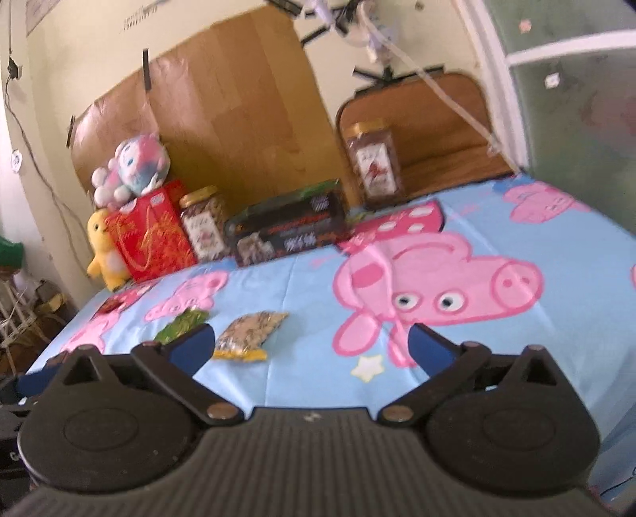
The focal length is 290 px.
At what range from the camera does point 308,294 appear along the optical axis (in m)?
0.35

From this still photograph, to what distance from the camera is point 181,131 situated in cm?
64.2

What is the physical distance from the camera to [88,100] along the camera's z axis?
0.60 m

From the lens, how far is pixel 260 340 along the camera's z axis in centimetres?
27.1

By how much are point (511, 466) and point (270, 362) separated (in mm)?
246

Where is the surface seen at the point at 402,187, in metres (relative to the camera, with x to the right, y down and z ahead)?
(0.181, -0.132, 0.550)

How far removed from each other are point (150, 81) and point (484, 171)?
82.8 cm

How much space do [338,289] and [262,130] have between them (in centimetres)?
46.6

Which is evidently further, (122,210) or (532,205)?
(122,210)

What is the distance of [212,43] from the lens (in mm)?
543

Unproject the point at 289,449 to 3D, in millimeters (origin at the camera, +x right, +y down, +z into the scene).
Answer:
(-4, 36, 46)

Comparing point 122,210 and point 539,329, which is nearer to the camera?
point 539,329

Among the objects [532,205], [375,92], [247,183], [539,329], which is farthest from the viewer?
[247,183]

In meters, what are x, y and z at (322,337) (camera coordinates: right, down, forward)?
(0.012, 0.077, 0.271)

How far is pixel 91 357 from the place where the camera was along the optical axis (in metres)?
0.07

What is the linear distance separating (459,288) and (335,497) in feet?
0.87

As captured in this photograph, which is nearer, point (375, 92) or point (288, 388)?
point (288, 388)

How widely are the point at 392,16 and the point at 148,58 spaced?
61.6 cm

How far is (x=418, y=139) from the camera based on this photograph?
601mm

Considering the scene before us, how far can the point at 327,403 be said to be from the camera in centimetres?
20.3

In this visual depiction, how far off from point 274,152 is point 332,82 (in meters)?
0.21

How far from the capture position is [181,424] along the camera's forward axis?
49 millimetres

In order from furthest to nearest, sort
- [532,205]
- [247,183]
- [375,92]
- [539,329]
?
[247,183], [375,92], [532,205], [539,329]
